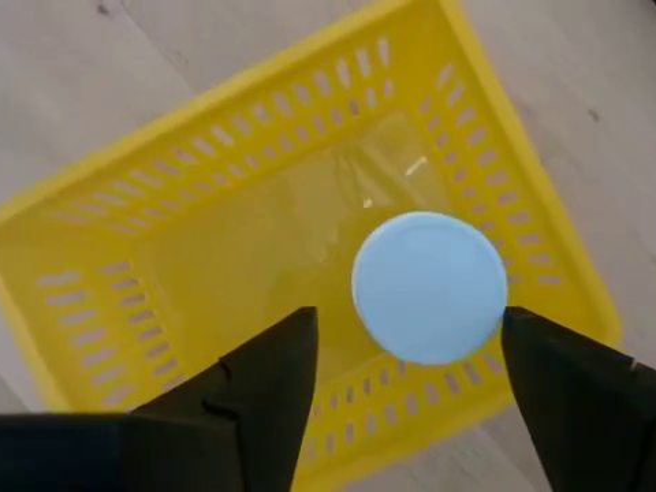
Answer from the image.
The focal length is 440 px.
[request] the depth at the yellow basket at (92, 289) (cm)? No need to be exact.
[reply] 16 cm
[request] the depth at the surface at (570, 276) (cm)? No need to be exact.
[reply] 11 cm
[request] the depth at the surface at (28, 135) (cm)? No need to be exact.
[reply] 19 cm
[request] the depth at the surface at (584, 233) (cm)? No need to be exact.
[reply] 16 cm
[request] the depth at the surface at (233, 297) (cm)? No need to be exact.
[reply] 18 cm
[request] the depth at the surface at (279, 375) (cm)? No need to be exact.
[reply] 8 cm
